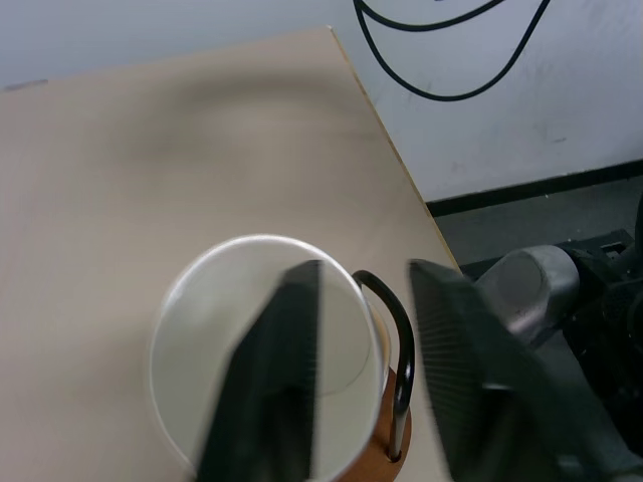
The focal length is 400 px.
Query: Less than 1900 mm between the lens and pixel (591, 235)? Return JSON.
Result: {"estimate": true}
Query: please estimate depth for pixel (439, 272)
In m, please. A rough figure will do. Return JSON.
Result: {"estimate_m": 0.09}
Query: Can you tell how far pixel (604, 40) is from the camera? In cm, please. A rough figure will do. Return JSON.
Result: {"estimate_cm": 80}
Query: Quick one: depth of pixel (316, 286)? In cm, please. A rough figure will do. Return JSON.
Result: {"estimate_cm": 8}
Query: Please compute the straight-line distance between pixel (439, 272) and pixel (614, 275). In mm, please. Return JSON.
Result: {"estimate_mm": 444}
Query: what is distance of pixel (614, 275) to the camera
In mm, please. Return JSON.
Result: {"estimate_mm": 421}
